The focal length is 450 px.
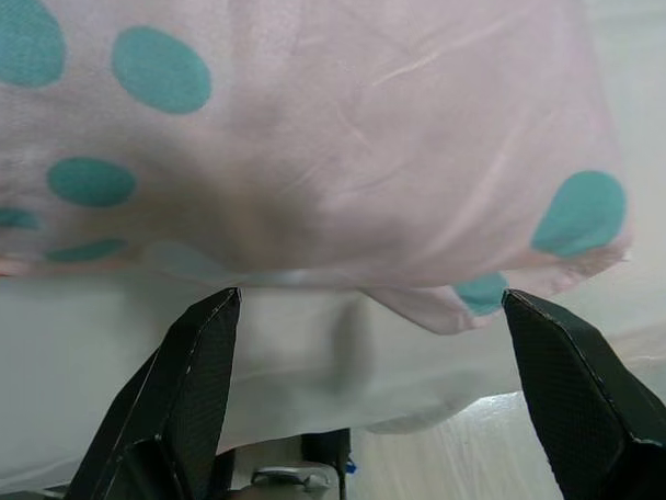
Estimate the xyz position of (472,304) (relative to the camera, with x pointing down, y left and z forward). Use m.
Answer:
(0.023, -0.060, 0.189)

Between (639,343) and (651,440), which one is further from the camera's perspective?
(639,343)

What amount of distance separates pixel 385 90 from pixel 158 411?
85mm

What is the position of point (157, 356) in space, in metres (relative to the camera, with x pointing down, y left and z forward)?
(0.020, 0.033, 0.083)

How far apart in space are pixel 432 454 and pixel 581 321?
0.628 meters

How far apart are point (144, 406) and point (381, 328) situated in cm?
14.1

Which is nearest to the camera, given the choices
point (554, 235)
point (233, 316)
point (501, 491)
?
point (233, 316)

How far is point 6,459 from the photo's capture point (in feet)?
0.707

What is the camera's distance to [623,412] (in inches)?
2.71

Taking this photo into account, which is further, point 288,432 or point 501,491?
point 501,491

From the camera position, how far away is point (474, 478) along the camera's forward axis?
2.089 ft

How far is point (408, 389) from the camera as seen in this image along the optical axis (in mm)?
207

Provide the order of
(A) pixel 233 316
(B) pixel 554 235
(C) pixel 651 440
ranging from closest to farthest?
(C) pixel 651 440 < (A) pixel 233 316 < (B) pixel 554 235

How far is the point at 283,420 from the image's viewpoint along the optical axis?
0.212 metres

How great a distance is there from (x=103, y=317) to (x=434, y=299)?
0.153 meters

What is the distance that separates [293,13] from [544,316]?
3.24 inches

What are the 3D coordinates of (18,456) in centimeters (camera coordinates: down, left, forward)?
(9.9, 15.2, 21.5)

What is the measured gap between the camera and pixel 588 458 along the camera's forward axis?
0.073 meters

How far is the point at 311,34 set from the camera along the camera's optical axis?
9.7 centimetres

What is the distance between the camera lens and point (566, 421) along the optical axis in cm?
8.1

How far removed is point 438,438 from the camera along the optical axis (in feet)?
2.139

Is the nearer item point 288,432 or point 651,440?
point 651,440

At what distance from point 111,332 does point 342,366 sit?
10.9 cm
